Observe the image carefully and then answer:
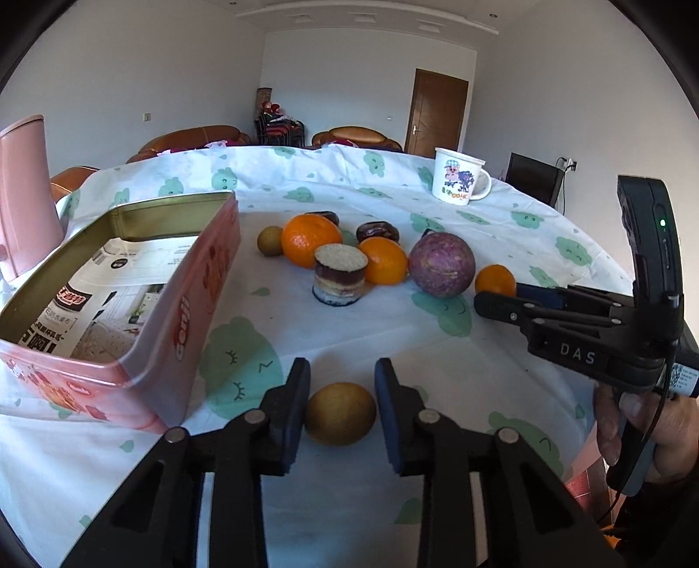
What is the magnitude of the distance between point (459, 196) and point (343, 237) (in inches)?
12.24

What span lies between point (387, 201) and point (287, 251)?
9.47 inches

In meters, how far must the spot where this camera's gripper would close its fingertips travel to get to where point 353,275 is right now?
0.06

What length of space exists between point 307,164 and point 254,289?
33.6 centimetres

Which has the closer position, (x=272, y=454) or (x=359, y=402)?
(x=272, y=454)

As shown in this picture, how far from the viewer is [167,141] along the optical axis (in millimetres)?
1959

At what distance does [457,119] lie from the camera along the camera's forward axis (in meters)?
3.35

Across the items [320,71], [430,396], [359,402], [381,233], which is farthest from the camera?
[320,71]

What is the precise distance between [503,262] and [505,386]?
18.6cm

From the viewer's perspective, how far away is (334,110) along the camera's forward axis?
11.789ft

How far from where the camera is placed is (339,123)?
3.71 meters

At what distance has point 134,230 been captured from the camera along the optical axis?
0.22m

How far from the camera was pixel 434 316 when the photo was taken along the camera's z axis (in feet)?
0.58

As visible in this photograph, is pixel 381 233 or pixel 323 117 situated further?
pixel 323 117

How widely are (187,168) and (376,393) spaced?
45.8 centimetres

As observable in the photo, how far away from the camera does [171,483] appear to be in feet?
0.15

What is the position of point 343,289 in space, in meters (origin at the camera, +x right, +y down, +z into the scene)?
(0.001, -0.006, 0.168)

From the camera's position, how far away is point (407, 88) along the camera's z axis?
10.482 ft

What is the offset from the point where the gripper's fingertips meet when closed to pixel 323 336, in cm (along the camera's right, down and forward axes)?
(-1.0, -1.3, 2.1)

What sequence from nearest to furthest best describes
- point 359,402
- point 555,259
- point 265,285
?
point 359,402 < point 265,285 < point 555,259

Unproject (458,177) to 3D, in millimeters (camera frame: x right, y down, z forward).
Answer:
(210, -219, 415)

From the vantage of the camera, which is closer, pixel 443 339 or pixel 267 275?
pixel 443 339

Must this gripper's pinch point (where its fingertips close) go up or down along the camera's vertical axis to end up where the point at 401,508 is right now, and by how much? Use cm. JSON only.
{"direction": "down", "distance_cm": 4.6}

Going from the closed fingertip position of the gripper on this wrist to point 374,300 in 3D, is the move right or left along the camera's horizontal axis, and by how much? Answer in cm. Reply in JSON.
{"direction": "right", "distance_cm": 2.2}

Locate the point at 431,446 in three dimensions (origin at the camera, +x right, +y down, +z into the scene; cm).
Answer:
(2.6, 4.3, 6.6)

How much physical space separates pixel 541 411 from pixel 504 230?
0.34 meters

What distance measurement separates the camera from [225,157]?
0.38 meters
